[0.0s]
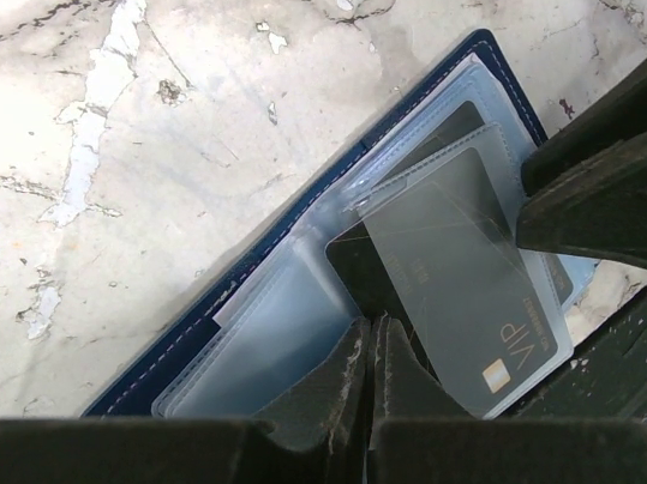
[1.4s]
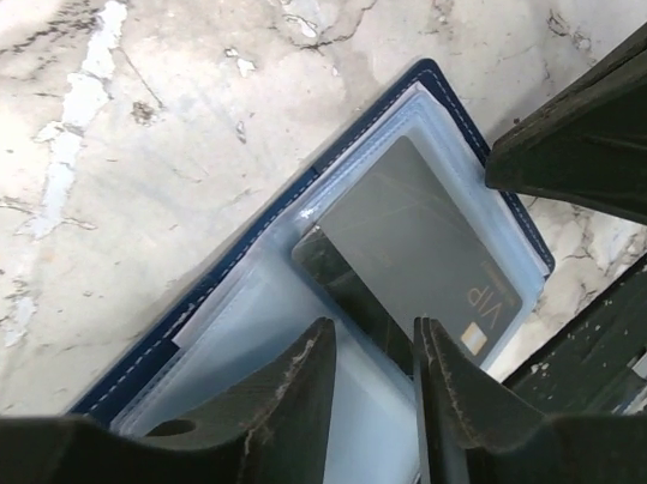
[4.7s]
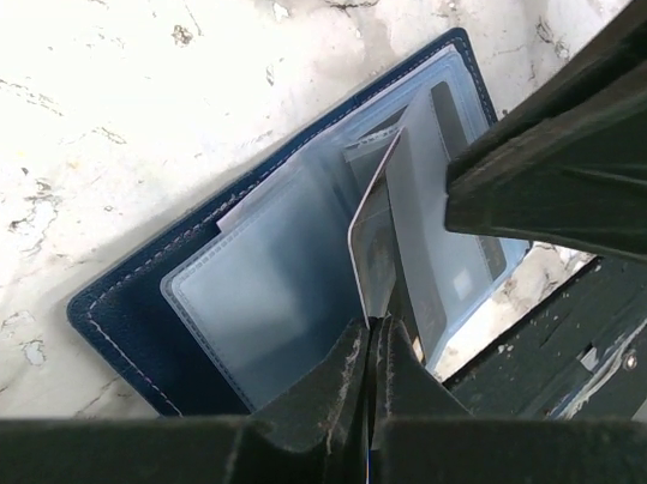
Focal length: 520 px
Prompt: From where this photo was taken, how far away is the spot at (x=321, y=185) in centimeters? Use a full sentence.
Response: In this image, the depth of the spot at (x=321, y=185) is roughly 16.7 centimetres.

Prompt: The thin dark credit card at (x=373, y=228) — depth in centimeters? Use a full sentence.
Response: The depth of the thin dark credit card at (x=373, y=228) is 15.4 centimetres.

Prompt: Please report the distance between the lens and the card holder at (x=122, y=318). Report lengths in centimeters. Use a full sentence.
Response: Along the camera's viewing axis, the card holder at (x=122, y=318) is 13.7 centimetres out.

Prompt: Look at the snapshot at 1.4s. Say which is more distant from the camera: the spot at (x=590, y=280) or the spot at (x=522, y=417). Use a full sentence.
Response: For the spot at (x=590, y=280) versus the spot at (x=522, y=417), the deeper object is the spot at (x=590, y=280).

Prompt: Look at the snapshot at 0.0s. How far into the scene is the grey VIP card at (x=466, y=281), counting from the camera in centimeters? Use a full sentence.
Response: The grey VIP card at (x=466, y=281) sits 16.0 centimetres from the camera.

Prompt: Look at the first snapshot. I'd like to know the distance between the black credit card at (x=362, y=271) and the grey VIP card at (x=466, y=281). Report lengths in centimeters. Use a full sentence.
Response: The 3D distance between the black credit card at (x=362, y=271) and the grey VIP card at (x=466, y=281) comes to 3.7 centimetres.

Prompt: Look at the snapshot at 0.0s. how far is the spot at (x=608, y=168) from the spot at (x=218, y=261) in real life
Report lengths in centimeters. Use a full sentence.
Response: The real-world distance between the spot at (x=218, y=261) and the spot at (x=608, y=168) is approximately 10.3 centimetres.

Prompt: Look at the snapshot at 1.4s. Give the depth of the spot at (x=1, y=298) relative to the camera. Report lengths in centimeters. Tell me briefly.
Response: The depth of the spot at (x=1, y=298) is 13.2 centimetres.

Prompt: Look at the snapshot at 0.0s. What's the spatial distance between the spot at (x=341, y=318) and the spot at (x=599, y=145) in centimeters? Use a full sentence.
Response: Taking depth into account, the spot at (x=341, y=318) and the spot at (x=599, y=145) are 9.1 centimetres apart.

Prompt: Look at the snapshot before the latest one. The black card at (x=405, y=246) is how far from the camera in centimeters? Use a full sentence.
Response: Relative to the camera, the black card at (x=405, y=246) sits at a depth of 17.2 centimetres.

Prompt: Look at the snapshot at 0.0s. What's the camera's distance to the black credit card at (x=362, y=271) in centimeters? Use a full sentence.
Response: The black credit card at (x=362, y=271) has a depth from the camera of 14.6 centimetres.

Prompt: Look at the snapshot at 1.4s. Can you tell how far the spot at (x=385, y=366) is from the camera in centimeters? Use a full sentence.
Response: Measured from the camera, the spot at (x=385, y=366) is 17.6 centimetres away.

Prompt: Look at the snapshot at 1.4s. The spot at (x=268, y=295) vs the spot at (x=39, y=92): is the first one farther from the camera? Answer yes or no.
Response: Yes

